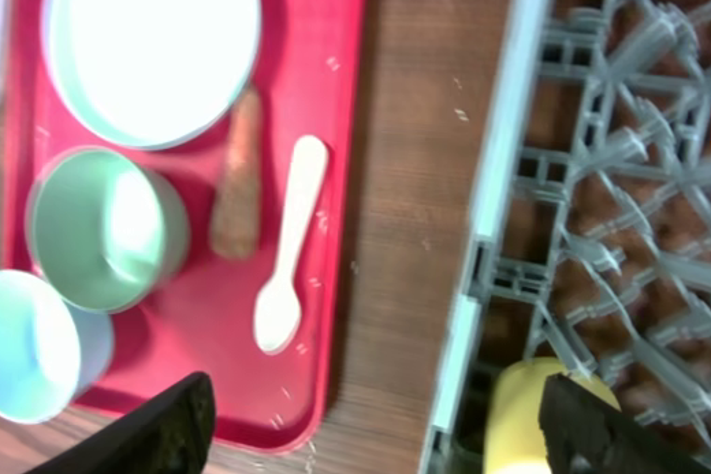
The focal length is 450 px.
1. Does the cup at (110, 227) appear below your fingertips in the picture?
No.
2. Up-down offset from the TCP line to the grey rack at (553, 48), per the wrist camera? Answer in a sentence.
In the gripper's frame, the grey rack sits relative to its pointing line, up or down, at 0.06 meters up.
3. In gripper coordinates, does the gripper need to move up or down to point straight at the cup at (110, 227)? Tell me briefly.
It's down in the gripper's frame.
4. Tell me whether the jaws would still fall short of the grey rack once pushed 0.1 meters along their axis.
yes
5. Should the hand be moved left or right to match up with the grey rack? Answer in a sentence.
To center on the grey rack, the arm must translate right.
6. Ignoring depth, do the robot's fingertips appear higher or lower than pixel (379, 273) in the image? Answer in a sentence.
The robot's fingertips are lower in the image.
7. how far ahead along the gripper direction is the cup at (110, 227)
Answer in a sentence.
Depth-wise, along the approach, the cup at (110, 227) lies in front of the fingers by 0.26 meters.
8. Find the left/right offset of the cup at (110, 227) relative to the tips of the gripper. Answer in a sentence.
The TCP must translate sideways to align with the cup at (110, 227), by 0.22 meters to the left.
